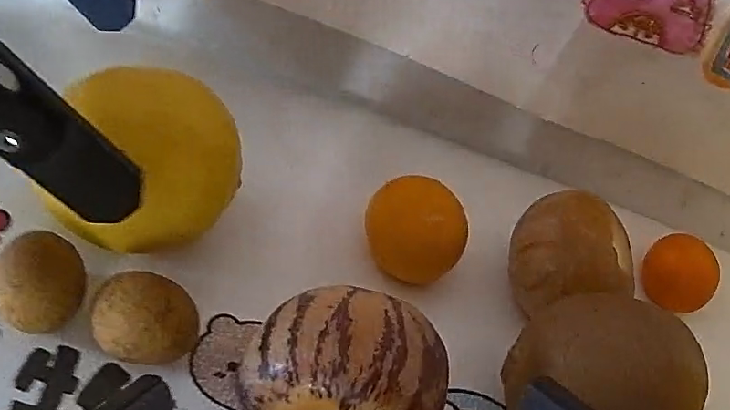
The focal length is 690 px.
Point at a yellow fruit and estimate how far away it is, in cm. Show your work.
Position in the image: (417, 227)
Opposite edges: (416, 175), (416, 284)
Apparent span = 284 - 175 = 109 px
Real span ≈ 3.6 cm
Distance = focal length · real span / apparent span = 690 · 3.6 / 109 = 22.8 cm
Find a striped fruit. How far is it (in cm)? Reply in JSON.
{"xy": [346, 371], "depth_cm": 15.3}
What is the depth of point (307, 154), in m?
0.257
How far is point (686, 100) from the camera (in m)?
0.246
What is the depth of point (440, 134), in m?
0.285
